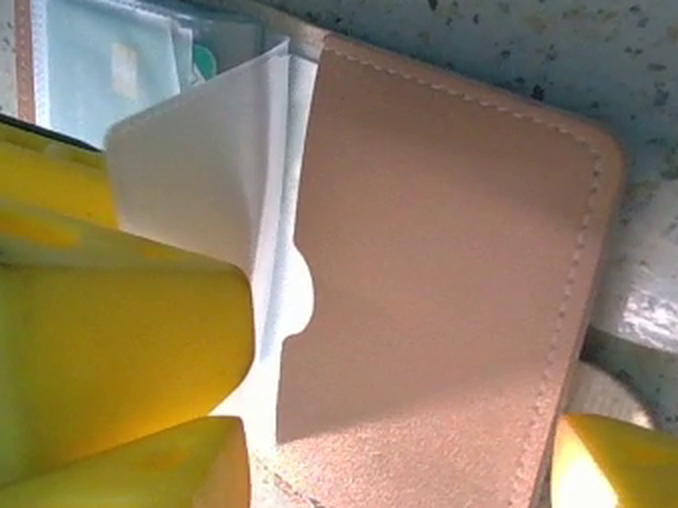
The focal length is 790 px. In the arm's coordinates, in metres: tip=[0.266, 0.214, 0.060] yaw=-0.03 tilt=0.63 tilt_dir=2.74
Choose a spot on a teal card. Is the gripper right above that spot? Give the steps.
Teal card: pixel (121, 59)
Where the gripper would land: (552, 318)
Offset right in the image ≈ -0.091 m
Offset up in the image ≈ 0.039 m
Image right, in the arm's axes = (cos(yaw), sin(yaw)) = (cos(-0.03), sin(-0.03)) = (1.000, -0.030)
Image up, in the arm's axes = (-sin(yaw), cos(yaw)) = (0.030, 1.000)
Move = offset right × image right + offset up × image up = -0.091 × (1.000, -0.030) + 0.039 × (0.030, 1.000) = (-0.090, 0.042) m
Goal = tip + move = (0.266, 0.214) + (-0.090, 0.042) = (0.176, 0.256) m
Length of the move = √((-0.090)² + 0.042²) = 0.099 m
Lined up (within 0.02 m)? 0.099 ≥ 0.02, so no
